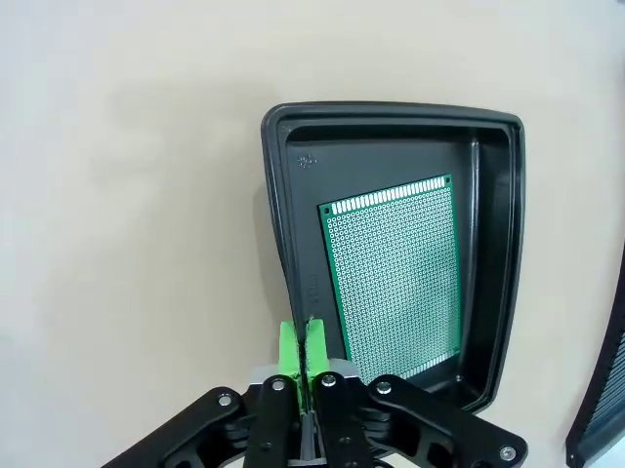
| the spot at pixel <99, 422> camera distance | 17 cm |
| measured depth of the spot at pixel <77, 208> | 14 cm |
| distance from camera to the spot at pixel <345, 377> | 11 cm |
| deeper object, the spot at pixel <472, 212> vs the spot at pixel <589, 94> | The spot at pixel <589, 94> |
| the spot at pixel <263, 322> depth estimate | 18 cm |
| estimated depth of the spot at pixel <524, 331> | 23 cm |
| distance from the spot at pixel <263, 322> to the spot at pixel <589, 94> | 29 cm |
